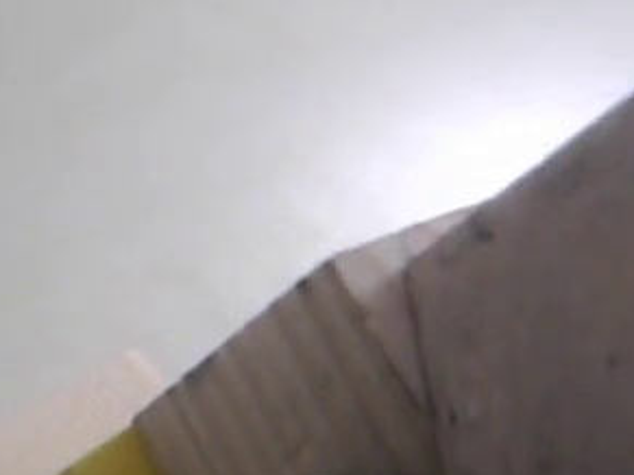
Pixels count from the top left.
Prompt: the surface at (447, 7) further from lens than the surface at (151, 378)
(yes/no)
Response: yes

Prompt: Distance from camera to the surface at (362, 3): does it exceed 30 cm? (yes/no)
Response: yes

Prompt: If I'm looking through this camera, how far away is the surface at (449, 186) in centimetres? No need to be exact.
Response: 48 cm

Prompt: Find the depth of the surface at (251, 118). Answer in centimetres. No need to be exact.
Response: 42 cm

Prompt: Give me the direct distance from the surface at (362, 3) to the surface at (81, 77). Answer in centimetres. No need to be exact.
Response: 18 cm

Prompt: From the surface at (269, 188), how far is the surface at (447, 7) in centimetres? No need to be exact.
Response: 20 cm

Prompt: What's the distance from my viewpoint to the surface at (81, 77) in centimetres? No need to be exact.
Response: 38 cm

